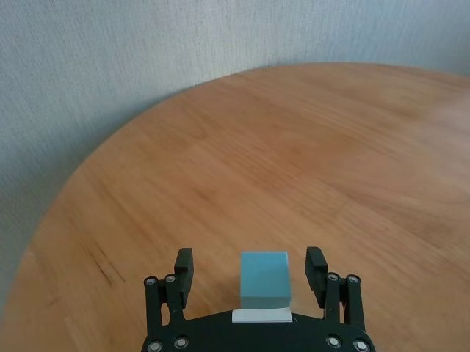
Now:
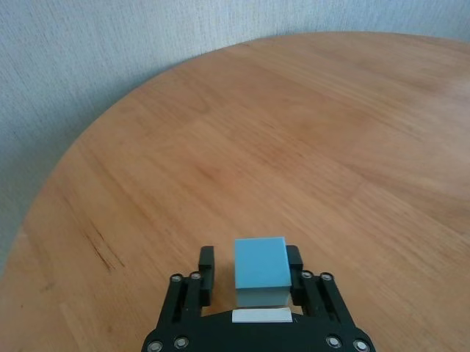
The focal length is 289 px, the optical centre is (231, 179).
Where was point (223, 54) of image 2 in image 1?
[219, 84]
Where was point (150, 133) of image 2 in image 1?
[150, 158]
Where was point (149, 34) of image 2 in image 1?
[150, 67]
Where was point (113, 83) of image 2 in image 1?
[116, 112]
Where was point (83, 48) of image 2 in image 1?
[89, 80]
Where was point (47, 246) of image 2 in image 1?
[53, 263]
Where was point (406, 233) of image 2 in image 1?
[387, 248]
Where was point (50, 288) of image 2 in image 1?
[55, 303]
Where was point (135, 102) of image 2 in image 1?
[136, 129]
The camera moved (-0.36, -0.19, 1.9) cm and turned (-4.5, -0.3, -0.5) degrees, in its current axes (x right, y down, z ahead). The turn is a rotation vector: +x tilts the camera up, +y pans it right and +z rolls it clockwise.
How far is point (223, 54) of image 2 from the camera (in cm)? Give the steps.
Same point in image 1: (219, 84)
Lens distortion: small
Corrected for the turn = (219, 84) rotated by (4.5, 0.3, 0.5) degrees = (221, 58)
Disparity in y = 58 - 54 = 4 px, too small to triangulate
Estimated depth ≈ 39.4 cm
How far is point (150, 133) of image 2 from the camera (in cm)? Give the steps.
Same point in image 1: (150, 158)
Lens distortion: small
Corrected for the turn = (150, 158) rotated by (4.5, 0.3, 0.5) degrees = (151, 134)
Disparity in x = 151 - 150 = 1 px, too small to triangulate
Estimated depth ≈ 28.8 cm
